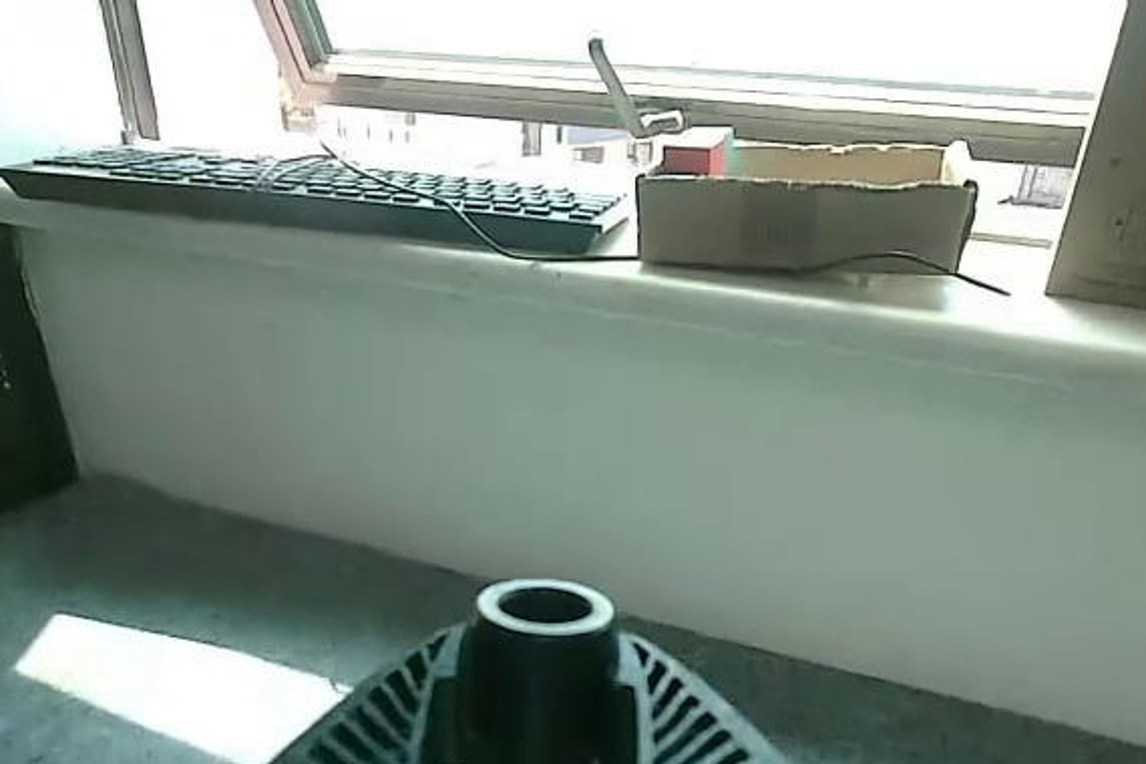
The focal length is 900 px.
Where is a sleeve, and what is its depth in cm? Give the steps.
Location: (541, 734)
Opposite edges: (459, 732), (613, 720)
Size in pixels = √((613 − 459)² + (732 − 720)²) = 154 px
Actual size ≈ 1.9 cm
Depth = focal length × actual size / size in pixels = 900 × 1.9 / 154 = 11.1 cm
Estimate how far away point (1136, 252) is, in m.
0.484
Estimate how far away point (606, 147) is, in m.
0.750
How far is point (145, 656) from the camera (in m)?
0.597
